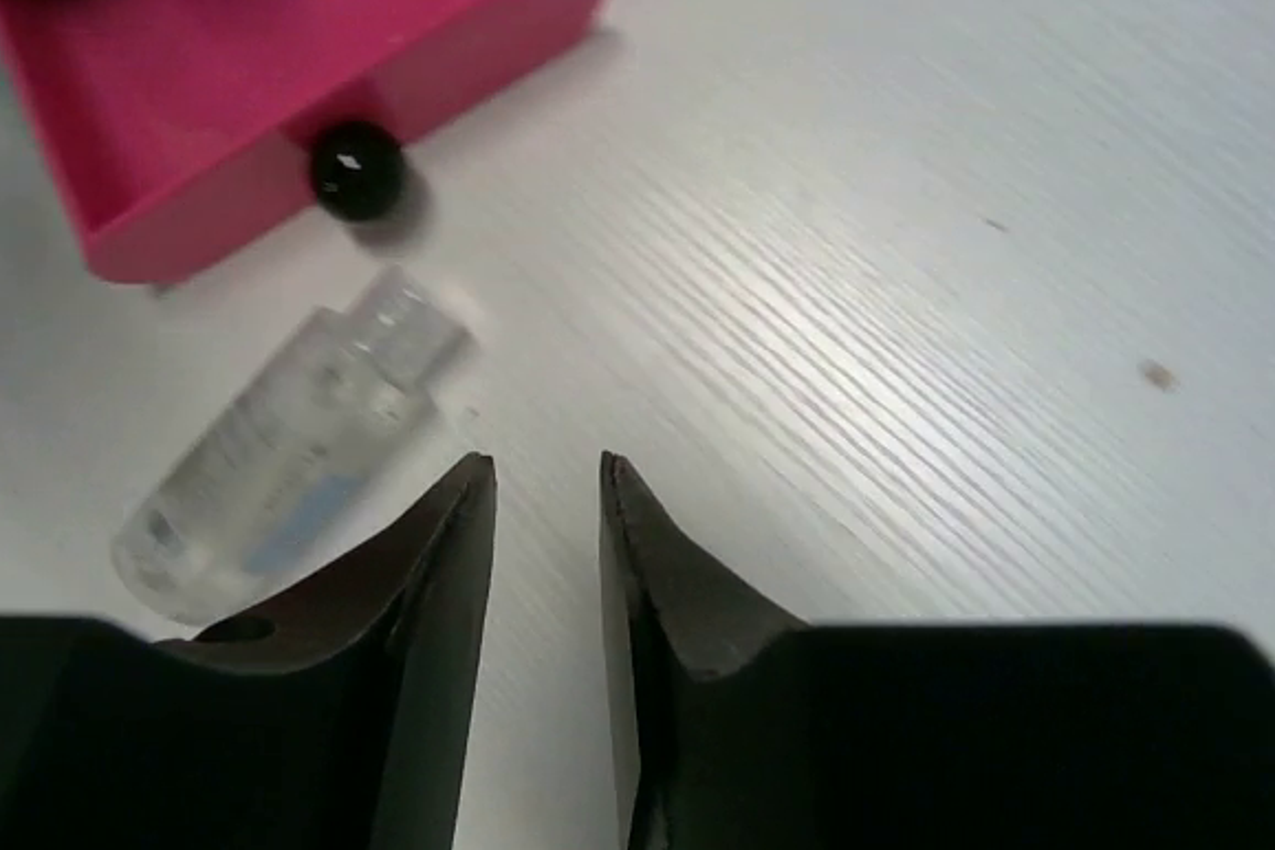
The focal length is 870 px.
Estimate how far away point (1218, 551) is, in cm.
21.2
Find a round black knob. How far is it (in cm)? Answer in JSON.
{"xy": [357, 159], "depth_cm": 24.3}
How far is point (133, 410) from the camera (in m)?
0.29
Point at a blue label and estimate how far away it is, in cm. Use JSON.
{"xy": [320, 505], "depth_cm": 26.7}
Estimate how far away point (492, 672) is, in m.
0.25
